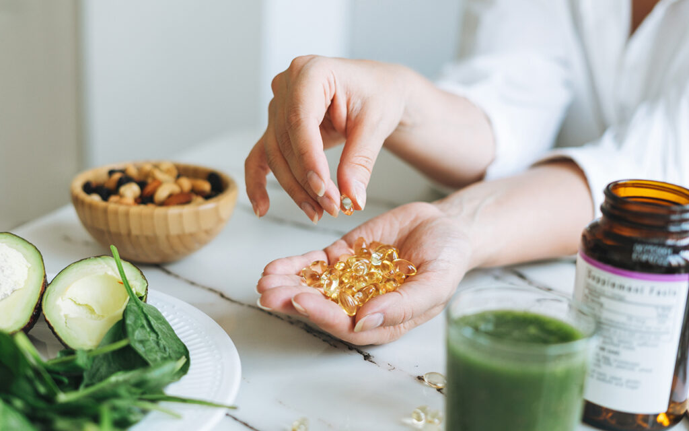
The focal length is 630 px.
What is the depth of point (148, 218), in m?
0.871
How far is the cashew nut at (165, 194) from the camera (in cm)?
91.4
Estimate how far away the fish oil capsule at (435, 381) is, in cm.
67.4
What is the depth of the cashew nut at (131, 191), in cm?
91.3
